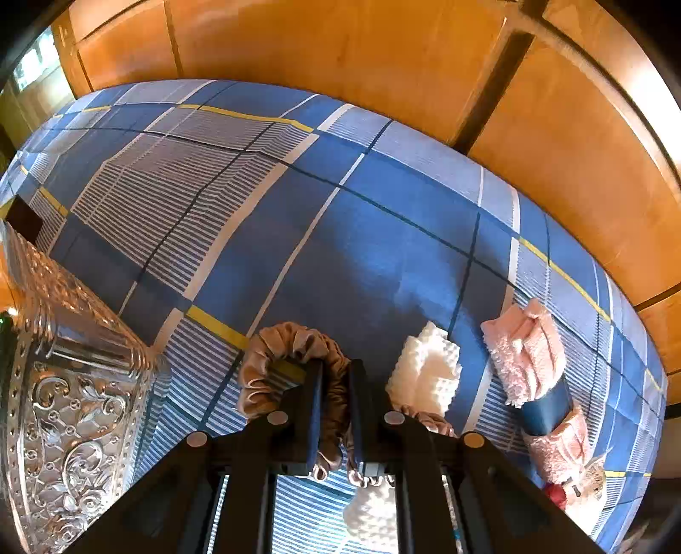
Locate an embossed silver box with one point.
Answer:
[64,384]

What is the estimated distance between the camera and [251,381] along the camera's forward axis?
0.319ft

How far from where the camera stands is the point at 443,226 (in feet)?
0.47

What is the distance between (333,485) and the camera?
0.09 metres

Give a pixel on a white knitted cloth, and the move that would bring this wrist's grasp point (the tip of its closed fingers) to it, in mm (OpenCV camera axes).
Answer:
(426, 371), offset (40, -4, -20)

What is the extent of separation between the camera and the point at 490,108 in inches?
6.03

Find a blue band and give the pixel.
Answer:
(546, 410)

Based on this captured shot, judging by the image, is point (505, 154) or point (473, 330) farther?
point (505, 154)

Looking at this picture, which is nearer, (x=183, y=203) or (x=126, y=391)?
(x=126, y=391)

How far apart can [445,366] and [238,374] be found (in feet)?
0.30

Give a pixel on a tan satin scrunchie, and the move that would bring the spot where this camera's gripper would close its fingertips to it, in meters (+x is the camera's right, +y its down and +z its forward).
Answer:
(273,354), offset (-0.027, -0.013, -0.024)

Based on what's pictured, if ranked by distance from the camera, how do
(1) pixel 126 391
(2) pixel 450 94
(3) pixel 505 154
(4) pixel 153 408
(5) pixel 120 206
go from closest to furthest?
1. (1) pixel 126 391
2. (4) pixel 153 408
3. (5) pixel 120 206
4. (2) pixel 450 94
5. (3) pixel 505 154

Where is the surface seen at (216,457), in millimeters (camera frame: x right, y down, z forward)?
(-35, 47, 61)

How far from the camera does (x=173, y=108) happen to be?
0.16 meters

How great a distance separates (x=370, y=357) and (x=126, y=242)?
0.495 ft

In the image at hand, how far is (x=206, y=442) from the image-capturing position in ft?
0.20

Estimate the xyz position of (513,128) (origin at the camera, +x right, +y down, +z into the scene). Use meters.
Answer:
(0.160, -0.151, 0.155)

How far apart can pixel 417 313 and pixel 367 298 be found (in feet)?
0.09

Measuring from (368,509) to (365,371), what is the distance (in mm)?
61

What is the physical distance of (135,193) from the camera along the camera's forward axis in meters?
0.13

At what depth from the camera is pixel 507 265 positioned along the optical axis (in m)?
0.14
